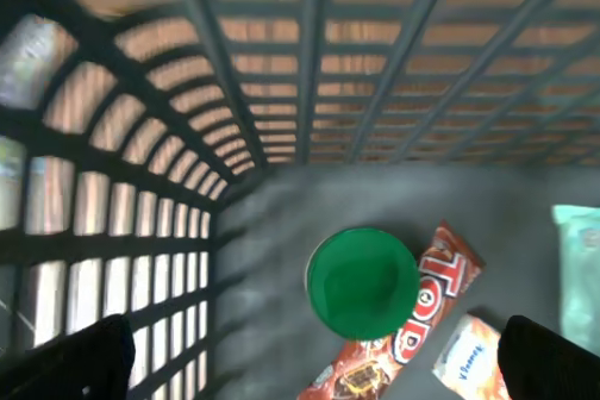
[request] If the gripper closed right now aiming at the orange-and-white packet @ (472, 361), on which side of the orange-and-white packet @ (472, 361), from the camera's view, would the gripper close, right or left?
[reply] left
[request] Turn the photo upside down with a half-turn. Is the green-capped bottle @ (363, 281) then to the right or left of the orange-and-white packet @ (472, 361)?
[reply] right
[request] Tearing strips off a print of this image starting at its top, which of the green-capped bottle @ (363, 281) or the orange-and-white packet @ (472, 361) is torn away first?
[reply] the green-capped bottle
